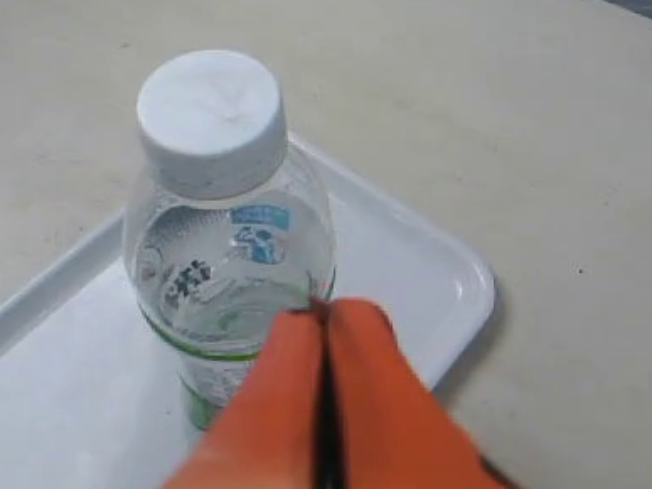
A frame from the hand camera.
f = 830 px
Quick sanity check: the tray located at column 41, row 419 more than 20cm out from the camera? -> Yes
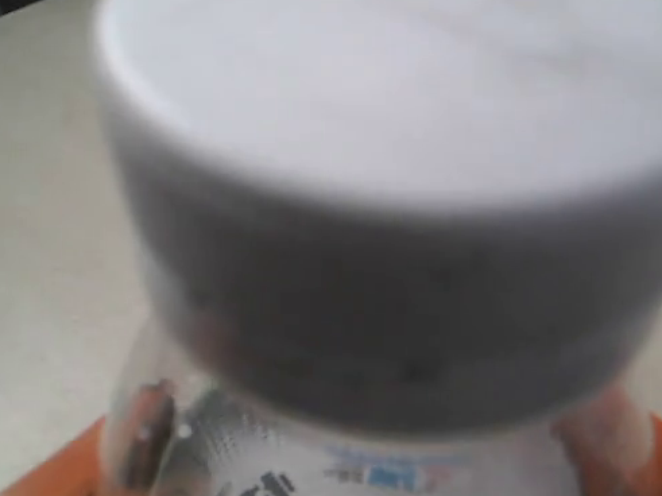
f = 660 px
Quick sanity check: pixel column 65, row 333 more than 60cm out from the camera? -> No
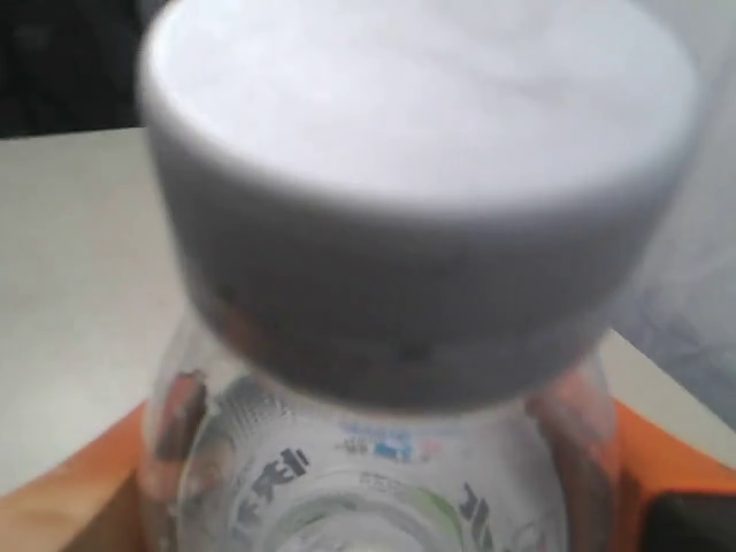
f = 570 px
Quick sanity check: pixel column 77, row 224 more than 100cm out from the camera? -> No
